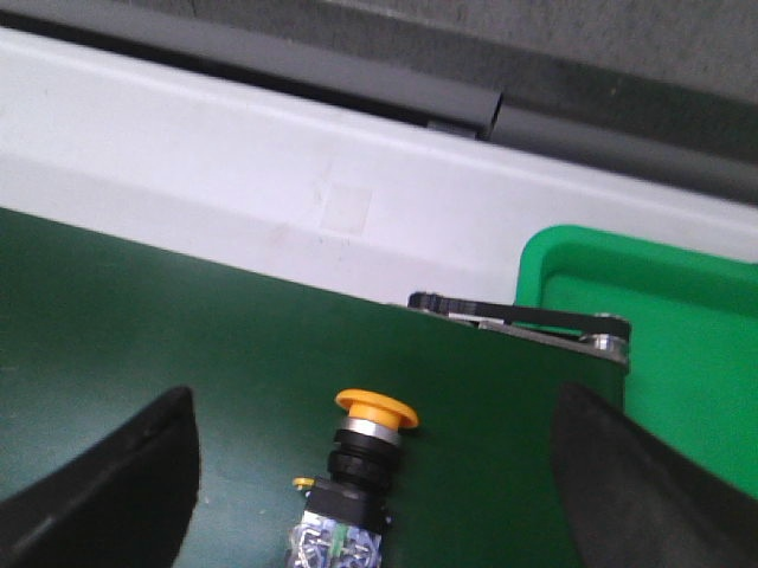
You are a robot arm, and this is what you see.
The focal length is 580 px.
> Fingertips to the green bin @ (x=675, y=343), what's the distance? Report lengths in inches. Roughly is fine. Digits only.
13
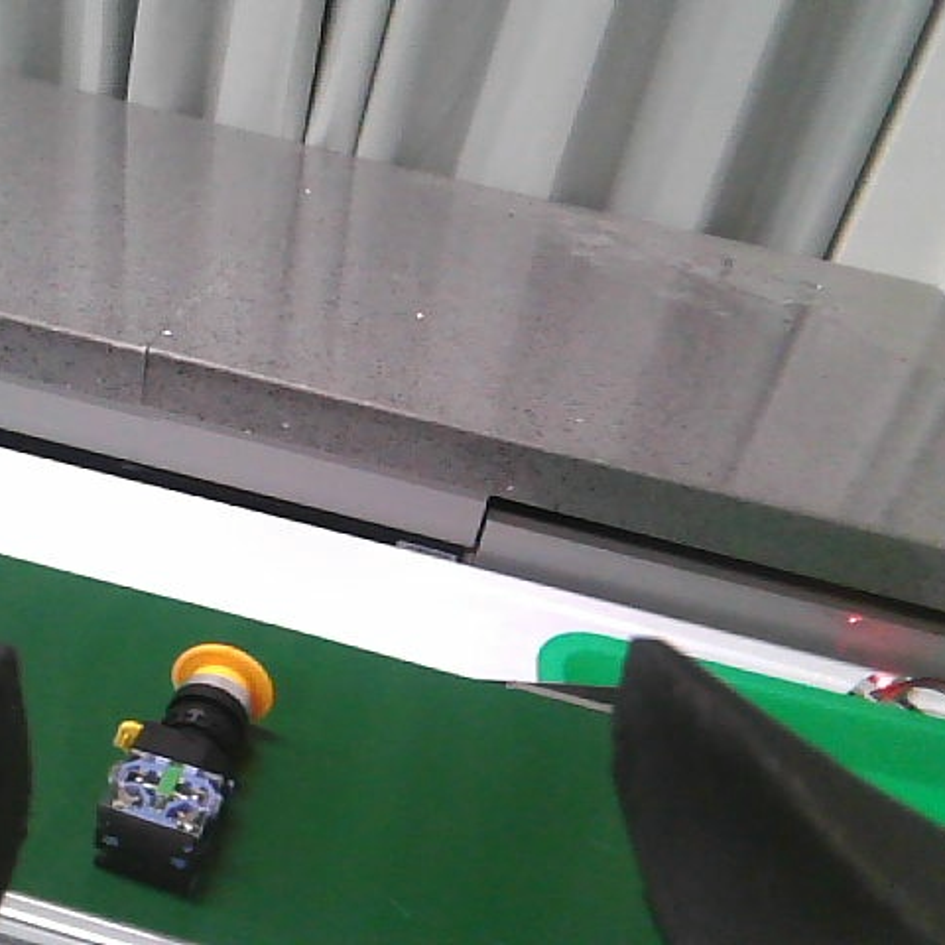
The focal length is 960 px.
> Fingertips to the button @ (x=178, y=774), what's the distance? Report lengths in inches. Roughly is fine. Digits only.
8
